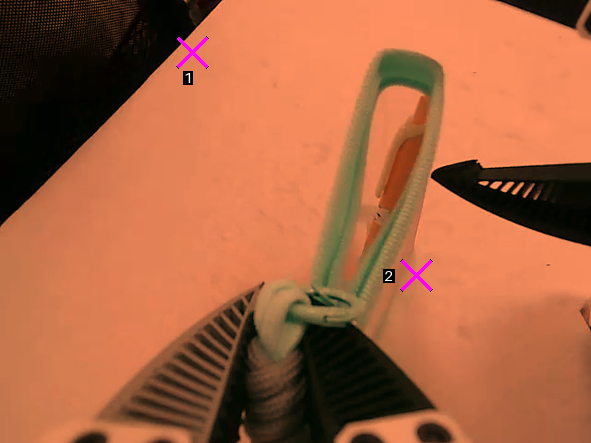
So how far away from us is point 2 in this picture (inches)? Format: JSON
{"value_in": 13.2}

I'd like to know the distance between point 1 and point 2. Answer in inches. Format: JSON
{"value_in": 15.0}

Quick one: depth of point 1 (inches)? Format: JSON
{"value_in": 20.2}

